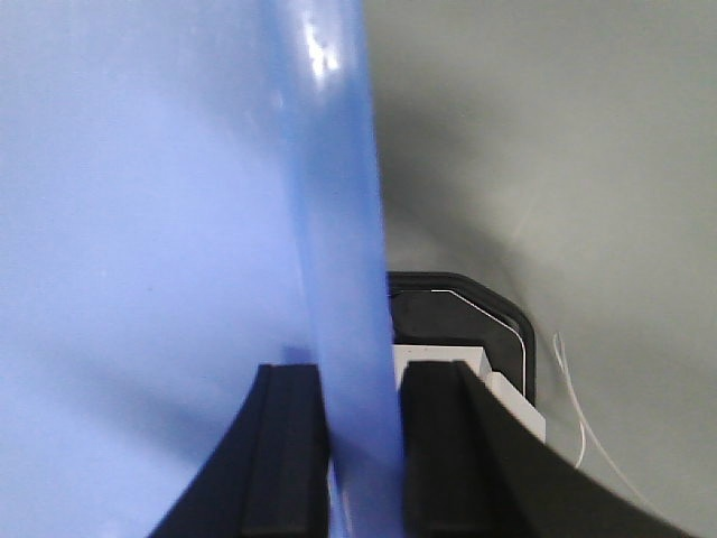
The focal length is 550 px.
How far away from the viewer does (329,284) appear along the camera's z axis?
9.3cm

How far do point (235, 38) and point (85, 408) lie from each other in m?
0.105

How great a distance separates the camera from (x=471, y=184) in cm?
97.5

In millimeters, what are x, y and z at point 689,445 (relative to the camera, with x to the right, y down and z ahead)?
(596, 350, 977)

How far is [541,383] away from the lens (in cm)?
103.7

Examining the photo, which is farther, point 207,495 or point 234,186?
point 234,186

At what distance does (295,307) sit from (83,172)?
5.7 centimetres

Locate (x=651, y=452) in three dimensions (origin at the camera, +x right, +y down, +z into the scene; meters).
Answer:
(0.500, 0.343, 0.927)

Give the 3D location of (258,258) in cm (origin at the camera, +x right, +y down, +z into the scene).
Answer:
(-2.4, 0.2, 12.9)

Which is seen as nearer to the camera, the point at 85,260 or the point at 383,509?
the point at 383,509

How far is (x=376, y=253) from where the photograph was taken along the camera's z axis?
0.090m

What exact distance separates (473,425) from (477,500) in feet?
0.043

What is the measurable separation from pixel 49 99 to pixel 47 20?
2.1cm

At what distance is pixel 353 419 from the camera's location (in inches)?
3.87

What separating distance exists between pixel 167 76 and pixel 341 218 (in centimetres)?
5.5

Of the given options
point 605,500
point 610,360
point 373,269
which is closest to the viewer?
point 605,500

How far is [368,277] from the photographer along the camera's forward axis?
0.091m

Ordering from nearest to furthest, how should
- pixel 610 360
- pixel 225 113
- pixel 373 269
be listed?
pixel 373 269 < pixel 225 113 < pixel 610 360

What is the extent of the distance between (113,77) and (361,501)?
0.101 meters

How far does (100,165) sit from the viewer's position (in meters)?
0.120

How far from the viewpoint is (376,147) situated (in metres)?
1.145

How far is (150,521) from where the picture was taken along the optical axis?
0.567 feet

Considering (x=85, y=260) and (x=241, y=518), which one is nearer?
(x=241, y=518)
